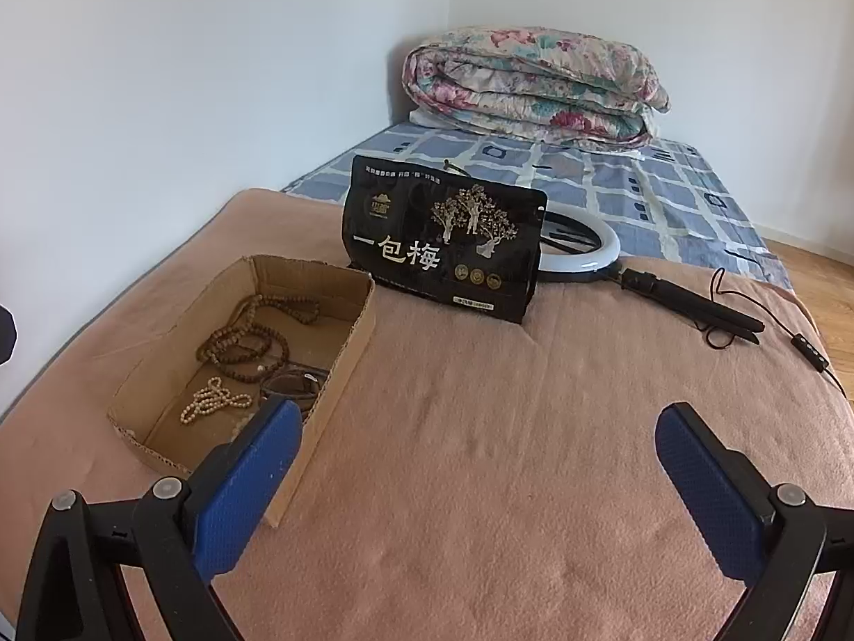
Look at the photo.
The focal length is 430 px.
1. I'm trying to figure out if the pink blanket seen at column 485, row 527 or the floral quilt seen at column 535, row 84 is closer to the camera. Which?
The pink blanket
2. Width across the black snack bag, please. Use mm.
144 millimetres
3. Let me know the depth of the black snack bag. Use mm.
478 millimetres
